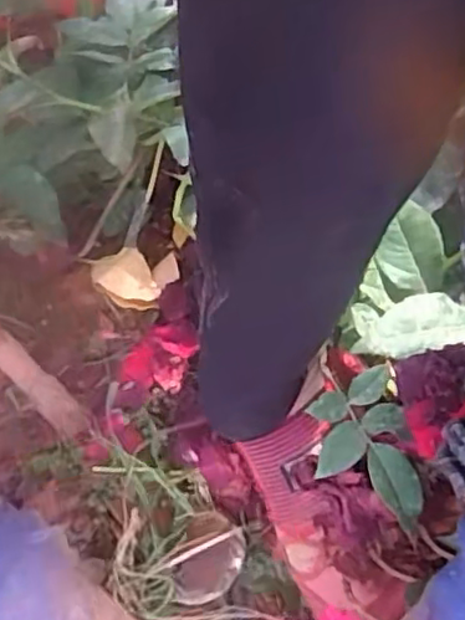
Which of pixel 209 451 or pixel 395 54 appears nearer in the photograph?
pixel 395 54

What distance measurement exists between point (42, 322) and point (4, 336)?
38 millimetres

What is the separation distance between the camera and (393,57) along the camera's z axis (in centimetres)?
21.6

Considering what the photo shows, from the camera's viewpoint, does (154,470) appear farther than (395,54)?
Yes

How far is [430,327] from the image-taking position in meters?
0.37

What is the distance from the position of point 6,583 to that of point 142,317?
0.20 metres

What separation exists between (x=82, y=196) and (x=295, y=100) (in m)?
0.34

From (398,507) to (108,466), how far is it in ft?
0.61

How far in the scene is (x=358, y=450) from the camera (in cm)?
33.1

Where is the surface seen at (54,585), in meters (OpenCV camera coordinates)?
(-0.079, 0.121, 0.346)

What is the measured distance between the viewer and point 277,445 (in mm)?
398

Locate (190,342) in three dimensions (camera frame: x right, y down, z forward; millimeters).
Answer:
(-27, 20, 493)

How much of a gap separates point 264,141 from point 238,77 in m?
0.03

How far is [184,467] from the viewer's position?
425mm

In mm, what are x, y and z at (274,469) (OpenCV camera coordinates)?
(22, 82, 401)

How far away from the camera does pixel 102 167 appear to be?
0.54 metres

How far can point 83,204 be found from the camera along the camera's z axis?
1.821ft

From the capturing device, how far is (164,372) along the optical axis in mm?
493

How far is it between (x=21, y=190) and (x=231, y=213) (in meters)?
0.21

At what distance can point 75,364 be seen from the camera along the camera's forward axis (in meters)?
0.51
